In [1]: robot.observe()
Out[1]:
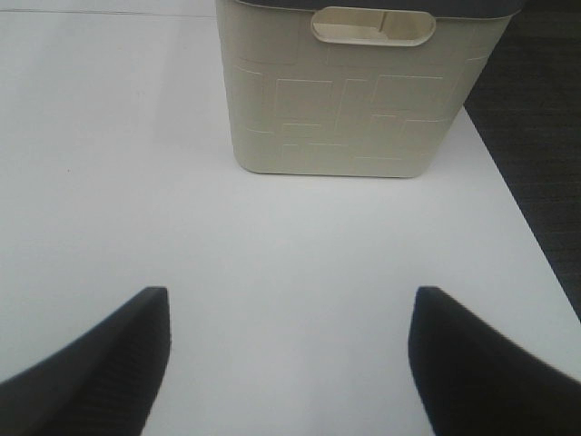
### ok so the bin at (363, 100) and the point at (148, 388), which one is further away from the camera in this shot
the bin at (363, 100)

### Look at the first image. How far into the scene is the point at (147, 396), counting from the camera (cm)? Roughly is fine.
about 10 centimetres

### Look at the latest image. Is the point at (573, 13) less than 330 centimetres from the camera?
yes

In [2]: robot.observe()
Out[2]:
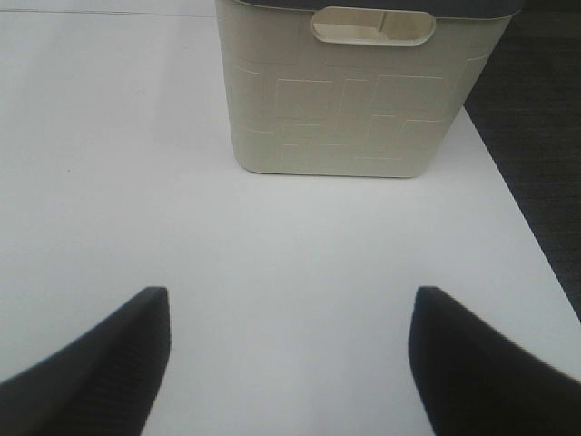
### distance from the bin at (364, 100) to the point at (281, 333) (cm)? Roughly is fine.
about 18 centimetres

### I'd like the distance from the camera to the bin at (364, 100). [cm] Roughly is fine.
about 34 centimetres

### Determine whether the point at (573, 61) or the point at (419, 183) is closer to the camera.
the point at (419, 183)

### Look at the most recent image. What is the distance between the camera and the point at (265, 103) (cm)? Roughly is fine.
about 34 centimetres

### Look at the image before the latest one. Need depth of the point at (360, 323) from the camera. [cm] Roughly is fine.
about 34 centimetres

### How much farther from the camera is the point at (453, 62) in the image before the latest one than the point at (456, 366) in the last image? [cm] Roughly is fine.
22 centimetres

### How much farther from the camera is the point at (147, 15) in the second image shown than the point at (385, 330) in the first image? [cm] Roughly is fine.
26 centimetres

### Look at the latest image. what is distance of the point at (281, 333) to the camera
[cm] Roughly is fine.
about 33 centimetres

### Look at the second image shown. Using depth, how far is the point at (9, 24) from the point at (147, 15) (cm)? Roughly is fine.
about 16 centimetres

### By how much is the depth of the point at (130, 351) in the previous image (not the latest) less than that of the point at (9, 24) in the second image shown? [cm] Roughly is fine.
47 centimetres

